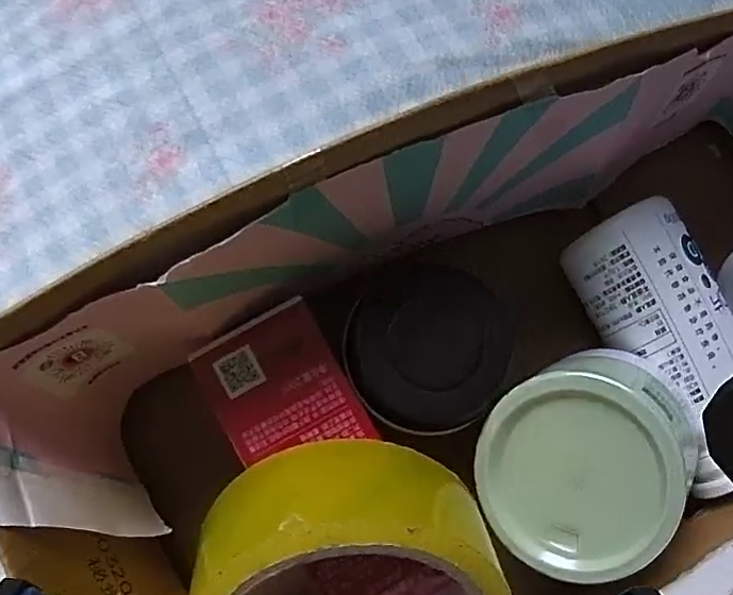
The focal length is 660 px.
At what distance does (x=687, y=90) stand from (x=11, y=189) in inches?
10.92

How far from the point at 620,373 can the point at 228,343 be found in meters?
0.12

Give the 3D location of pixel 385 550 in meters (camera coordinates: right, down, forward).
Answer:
(0.005, 0.062, 0.152)

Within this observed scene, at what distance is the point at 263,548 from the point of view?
15.2cm

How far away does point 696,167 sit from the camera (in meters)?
0.26

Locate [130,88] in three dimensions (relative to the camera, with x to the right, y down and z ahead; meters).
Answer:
(-0.103, -0.097, 0.271)

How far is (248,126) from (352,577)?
181 millimetres

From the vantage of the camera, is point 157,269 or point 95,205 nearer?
point 157,269

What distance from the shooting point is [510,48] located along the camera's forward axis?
27.5cm

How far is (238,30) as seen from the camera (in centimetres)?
27.7

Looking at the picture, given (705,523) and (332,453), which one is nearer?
(332,453)

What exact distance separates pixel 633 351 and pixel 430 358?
75 mm

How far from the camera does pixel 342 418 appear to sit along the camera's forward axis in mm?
196

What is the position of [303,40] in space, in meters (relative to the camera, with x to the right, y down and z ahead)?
(-0.026, -0.115, 0.276)

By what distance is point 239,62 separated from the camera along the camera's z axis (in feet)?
0.90

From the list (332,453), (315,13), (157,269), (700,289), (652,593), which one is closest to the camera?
(652,593)

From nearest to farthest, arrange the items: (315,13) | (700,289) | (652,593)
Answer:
(652,593)
(700,289)
(315,13)

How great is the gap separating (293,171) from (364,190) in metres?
0.03

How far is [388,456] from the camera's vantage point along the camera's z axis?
0.18 metres

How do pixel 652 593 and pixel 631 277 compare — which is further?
pixel 631 277

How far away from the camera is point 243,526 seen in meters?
0.16

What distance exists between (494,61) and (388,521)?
206 mm

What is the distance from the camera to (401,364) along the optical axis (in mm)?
199
